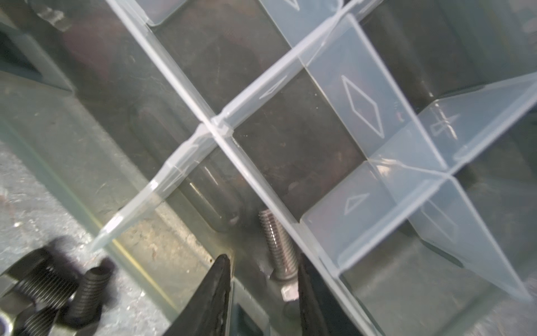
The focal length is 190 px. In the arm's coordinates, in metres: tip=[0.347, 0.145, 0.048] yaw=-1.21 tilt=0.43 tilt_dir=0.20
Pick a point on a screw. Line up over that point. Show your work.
Screw: at (82, 309)
Where the gripper would land: (258, 238)
Error right in the picture ≈ -0.106 m
Error up in the picture ≈ -0.034 m
Picture right, in the arm's axes = (cos(yaw), sin(yaw)) = (cos(-1.21), sin(-1.21)) = (0.353, -0.936)
Picture up, in the arm's axes = (-sin(yaw), cos(yaw)) = (0.936, 0.353)
Move = error right × picture right + error up × picture up = -0.106 × (0.353, -0.936) + (-0.034) × (0.936, 0.353) = (-0.069, 0.087) m
New position = tip + move = (0.347, 0.145) + (-0.069, 0.087) = (0.278, 0.232) m
Distance to move = √((-0.069)² + 0.087²) = 0.111 m
Lined up to begin with (within 0.02 m)? 0.111 ≥ 0.02, so no
